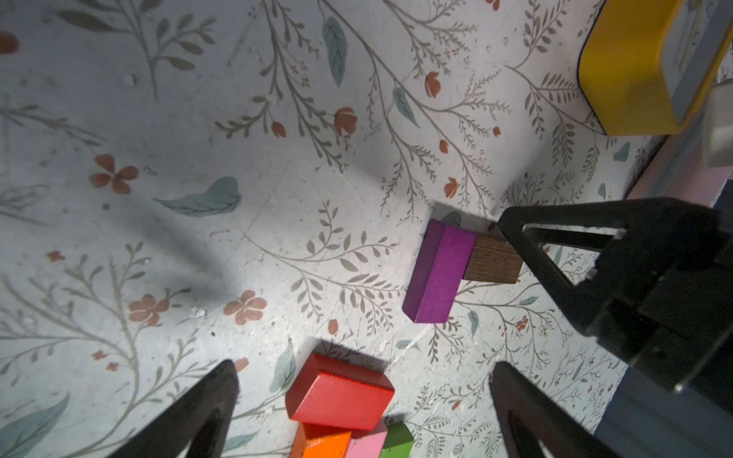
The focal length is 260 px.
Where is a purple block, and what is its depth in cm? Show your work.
Location: (446, 249)
Opposite edges: (420, 322), (453, 226)
Size in pixels = √((453 − 420)² + (322 − 226)²) = 102 px
Physical size ≈ 5.8 cm
Distance = focal length × physical size / size in pixels = 260 × 5.8 / 102 = 14.8 cm
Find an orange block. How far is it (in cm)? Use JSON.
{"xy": [319, 441], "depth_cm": 14.4}
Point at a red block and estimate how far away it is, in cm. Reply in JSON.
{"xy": [339, 395], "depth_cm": 14.1}
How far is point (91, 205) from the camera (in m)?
0.087
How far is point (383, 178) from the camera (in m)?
0.136
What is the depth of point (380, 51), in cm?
11.8
